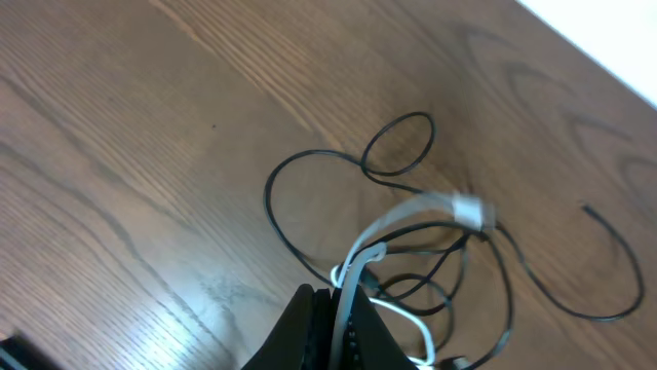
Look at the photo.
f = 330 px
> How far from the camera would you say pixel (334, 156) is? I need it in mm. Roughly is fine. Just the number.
422
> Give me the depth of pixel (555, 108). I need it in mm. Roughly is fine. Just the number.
457
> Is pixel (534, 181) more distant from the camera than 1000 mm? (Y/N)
N
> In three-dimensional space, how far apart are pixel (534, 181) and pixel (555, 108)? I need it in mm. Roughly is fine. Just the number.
111
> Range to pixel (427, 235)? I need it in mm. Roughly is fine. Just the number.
416
